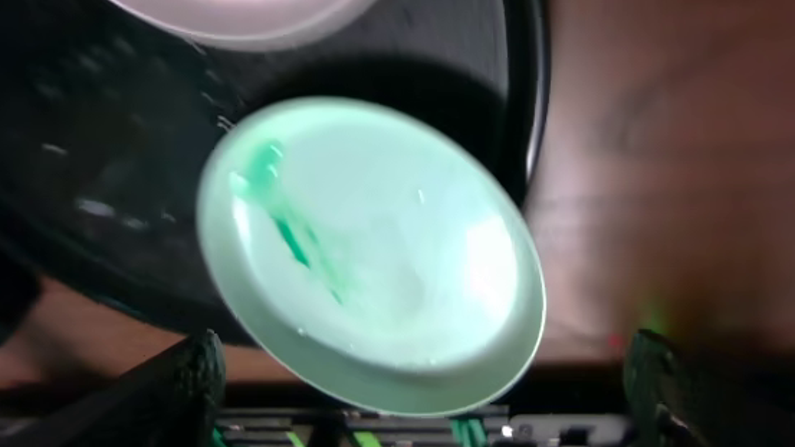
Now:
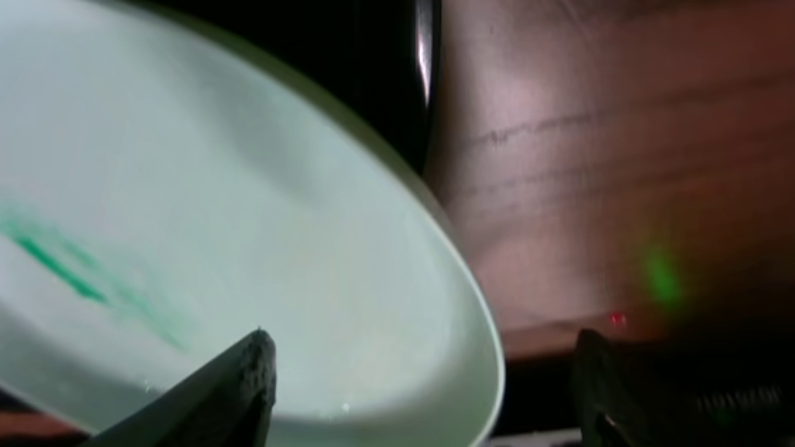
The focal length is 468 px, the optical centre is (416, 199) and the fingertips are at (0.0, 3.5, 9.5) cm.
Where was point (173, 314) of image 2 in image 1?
[347, 278]
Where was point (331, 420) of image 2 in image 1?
[418, 371]
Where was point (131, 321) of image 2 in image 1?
[318, 281]
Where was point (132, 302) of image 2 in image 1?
[326, 268]
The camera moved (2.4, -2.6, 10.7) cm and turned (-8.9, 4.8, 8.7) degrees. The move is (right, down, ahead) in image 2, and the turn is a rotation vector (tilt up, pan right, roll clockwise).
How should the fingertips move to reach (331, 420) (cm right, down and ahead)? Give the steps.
Match in image 1: (418, 371)
Lens distortion: small
With the camera's turn undone = (418, 371) rotated by (8.9, -4.8, -8.7) degrees = (399, 293)
Disparity in y = 293 - 420 = -127 px
Pixels from centre = 293 - 199 = 94 px
Depth = (focal length * move down - pixels from centre * move ahead) / disparity = (468 * (-2.6) - 94 * 10.7) / (-127) = (-1216.8 - 1005.8) / (-127) = -2222.6 / (-127) = 17.5 cm
Right of the camera = (x - centre x) * depth / focal length = (331 - 416) * 17.5 / 468 = -3.2 cm
Down from the camera = (y - centre y) * depth / focal length = (420 - 199) * 17.5 / 468 = 8.3 cm
Offset = (right, down, depth) - fingertips = (-3.2, 8.3, 17.5) - (0.0, 3.5, 9.5) = (-3.2, 4.8, 8.0) cm
Is that point where the fingertips would close? no
